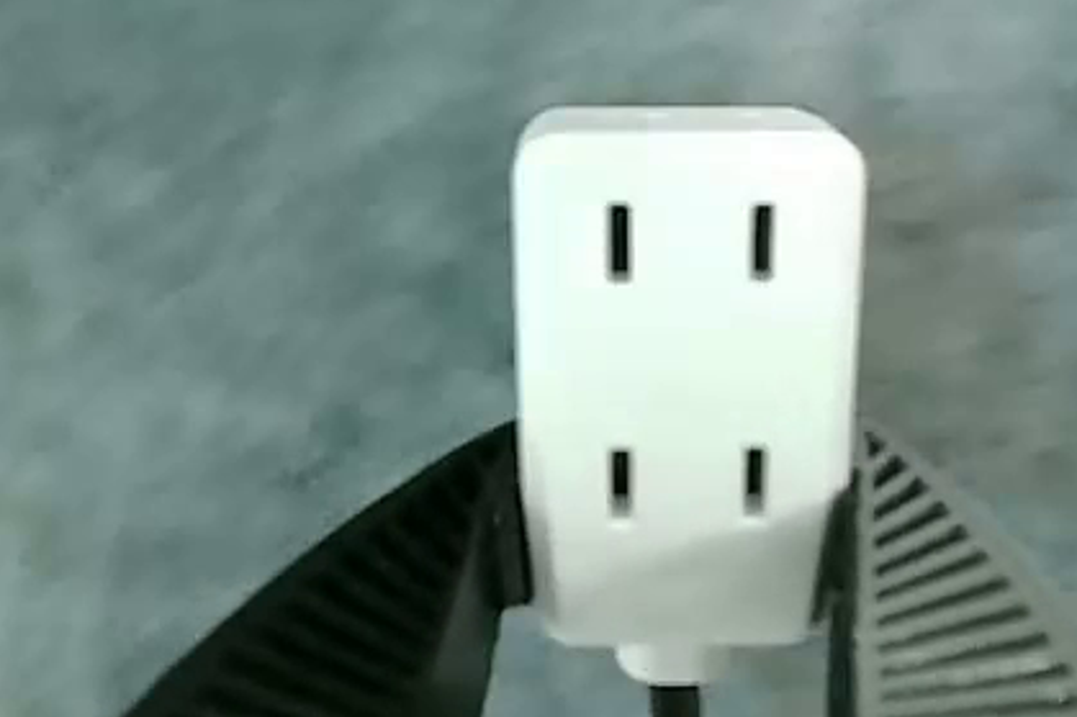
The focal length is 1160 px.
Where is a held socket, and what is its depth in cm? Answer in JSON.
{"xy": [685, 314], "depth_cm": 10.2}
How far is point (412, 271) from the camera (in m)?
0.12
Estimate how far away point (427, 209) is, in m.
0.12
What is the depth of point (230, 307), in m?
0.12
